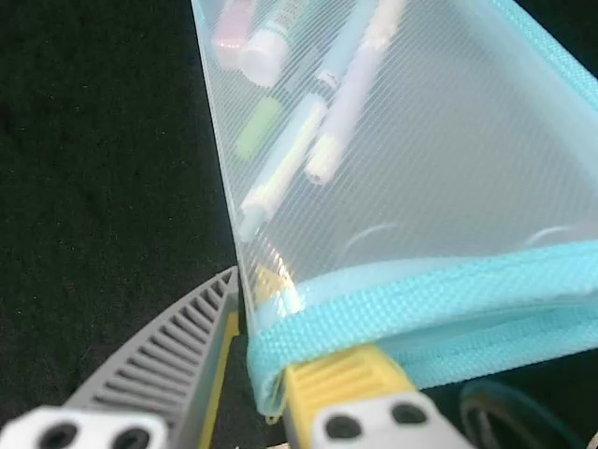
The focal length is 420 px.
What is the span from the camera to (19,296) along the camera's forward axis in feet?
0.814

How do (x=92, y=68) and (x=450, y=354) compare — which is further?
(x=92, y=68)

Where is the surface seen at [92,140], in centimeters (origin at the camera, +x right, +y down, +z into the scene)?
(-10.9, -4.3, 23.6)

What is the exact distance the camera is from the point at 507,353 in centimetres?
11.1

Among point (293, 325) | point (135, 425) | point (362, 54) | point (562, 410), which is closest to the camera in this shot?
point (135, 425)

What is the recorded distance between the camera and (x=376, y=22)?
0.201m

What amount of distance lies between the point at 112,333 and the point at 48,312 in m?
0.039

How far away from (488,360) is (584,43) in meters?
0.203

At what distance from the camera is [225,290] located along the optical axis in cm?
11.9

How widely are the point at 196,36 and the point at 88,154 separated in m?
0.088

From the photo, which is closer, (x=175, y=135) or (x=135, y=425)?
(x=135, y=425)

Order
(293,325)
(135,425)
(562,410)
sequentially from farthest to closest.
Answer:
(562,410)
(293,325)
(135,425)

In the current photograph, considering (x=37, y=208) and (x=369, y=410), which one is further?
(x=37, y=208)

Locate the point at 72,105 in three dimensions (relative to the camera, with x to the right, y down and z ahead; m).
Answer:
(-0.119, -0.062, 0.235)

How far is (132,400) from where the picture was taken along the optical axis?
8.1cm

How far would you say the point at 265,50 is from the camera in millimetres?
200

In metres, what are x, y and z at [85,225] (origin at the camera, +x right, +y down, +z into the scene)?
(-0.115, 0.004, 0.242)

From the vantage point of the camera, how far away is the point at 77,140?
23.7 centimetres

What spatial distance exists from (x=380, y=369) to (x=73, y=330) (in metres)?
0.221

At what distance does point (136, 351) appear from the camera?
0.093 meters

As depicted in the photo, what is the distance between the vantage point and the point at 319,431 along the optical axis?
0.225ft

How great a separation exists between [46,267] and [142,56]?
13.1 centimetres

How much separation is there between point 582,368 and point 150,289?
0.841 feet
